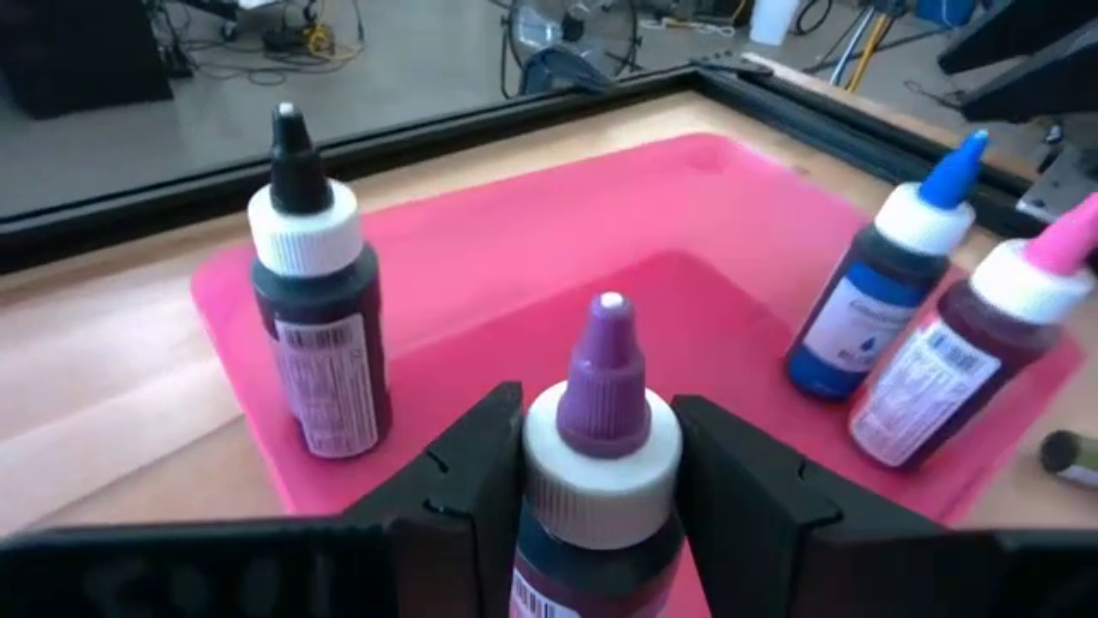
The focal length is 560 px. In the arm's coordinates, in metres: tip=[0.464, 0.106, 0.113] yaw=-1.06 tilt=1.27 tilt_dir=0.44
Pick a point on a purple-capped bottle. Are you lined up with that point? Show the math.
Purple-capped bottle: pixel (599, 464)
Spot straight below the gripper: below the image
Error right in the image ≈ -0.005 m
Error up in the image ≈ -0.021 m, ignoring height (the point only appears above the landing spot because of the viewpoint)
Image right, in the arm's axes = (cos(yaw), sin(yaw)) = (cos(-1.06), sin(-1.06)) = (0.489, -0.872)
Image up, in the arm's axes = (-sin(yaw), cos(yaw)) = (0.872, 0.489)
Move = error right × image right + error up × image up = -0.005 × (0.489, -0.872) + (-0.021) × (0.872, 0.489) = (-0.021, -0.006) m
Goal = tip + move = (0.464, 0.106) + (-0.021, -0.006) = (0.443, 0.100) m
Distance to move = √((-0.021)² + (-0.006)²) = 0.022 m
Lined up (within 0.02 m)? 0.022 ≥ 0.02, so no
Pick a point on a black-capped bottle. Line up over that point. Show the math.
Black-capped bottle: pixel (318, 309)
Spot straight below the gripper: below the image
Error right in the image ≈ -0.070 m
Error up in the image ≈ 0.044 m
Image right, in the arm's axes = (cos(yaw), sin(yaw)) = (cos(-1.06), sin(-1.06)) = (0.489, -0.872)
Image up, in the arm's axes = (-sin(yaw), cos(yaw)) = (0.872, 0.489)
Move = error right × image right + error up × image up = -0.070 × (0.489, -0.872) + 0.044 × (0.872, 0.489) = (0.004, 0.083) m
Goal = tip + move = (0.464, 0.106) + (0.004, 0.083) = (0.468, 0.189) m
Distance to move = √(0.004² + 0.083²) = 0.083 m
Lined up before the move (within 0.02 m)? 0.083 ≥ 0.02, so no
